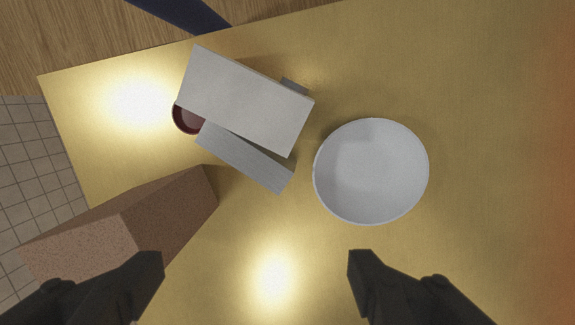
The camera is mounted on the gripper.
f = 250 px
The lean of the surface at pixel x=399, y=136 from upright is 40°.
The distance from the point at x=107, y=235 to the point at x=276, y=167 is 17.6 centimetres.
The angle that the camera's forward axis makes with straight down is 16°.
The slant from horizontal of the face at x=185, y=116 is 0°.
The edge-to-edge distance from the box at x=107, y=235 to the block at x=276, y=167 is 5.0 centimetres.
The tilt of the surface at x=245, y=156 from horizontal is 0°.
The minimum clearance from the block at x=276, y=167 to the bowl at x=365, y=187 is 2.1 centimetres.
